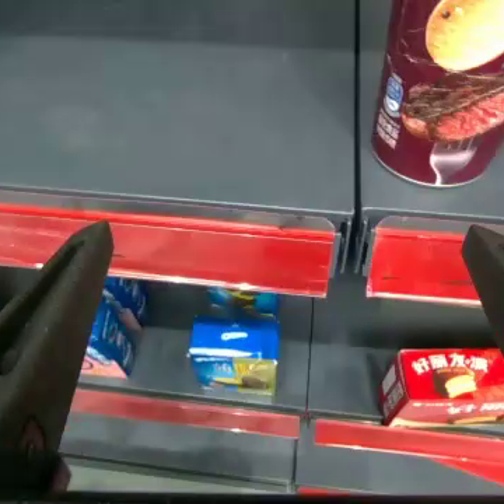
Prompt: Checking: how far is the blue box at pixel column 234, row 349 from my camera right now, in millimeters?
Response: roughly 459mm

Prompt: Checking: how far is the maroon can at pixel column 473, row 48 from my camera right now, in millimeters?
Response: roughly 171mm

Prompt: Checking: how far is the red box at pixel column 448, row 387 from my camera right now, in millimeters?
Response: roughly 454mm

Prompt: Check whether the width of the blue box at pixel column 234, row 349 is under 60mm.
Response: no

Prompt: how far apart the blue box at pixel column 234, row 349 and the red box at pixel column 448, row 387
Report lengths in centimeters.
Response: roughly 22cm

